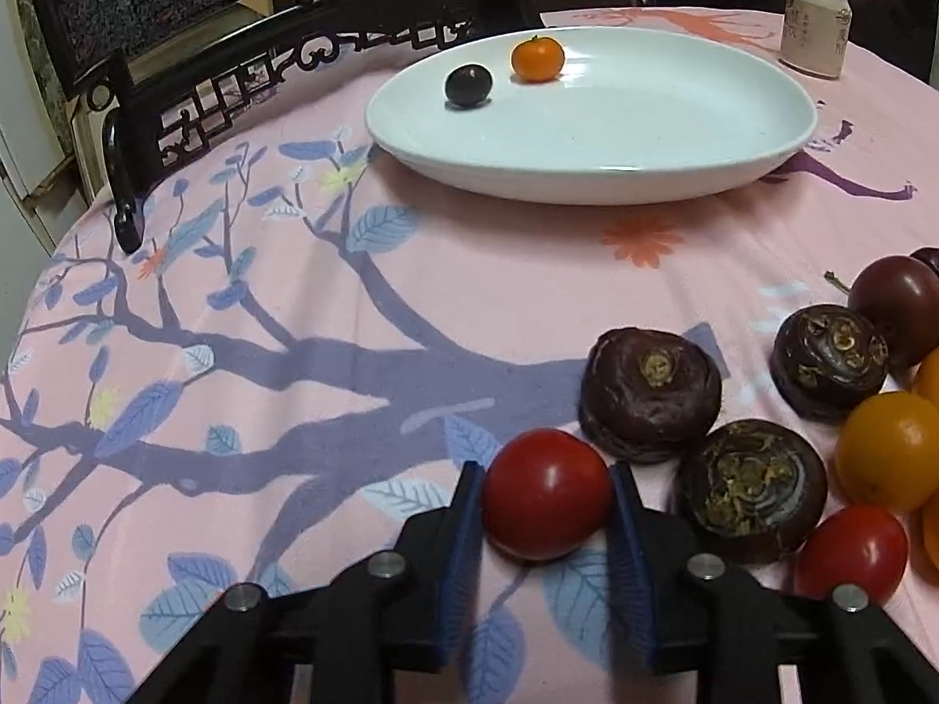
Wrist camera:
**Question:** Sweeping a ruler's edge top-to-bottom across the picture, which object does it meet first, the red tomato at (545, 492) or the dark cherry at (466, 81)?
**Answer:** The dark cherry

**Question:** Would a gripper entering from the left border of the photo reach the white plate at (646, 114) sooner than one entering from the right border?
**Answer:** No

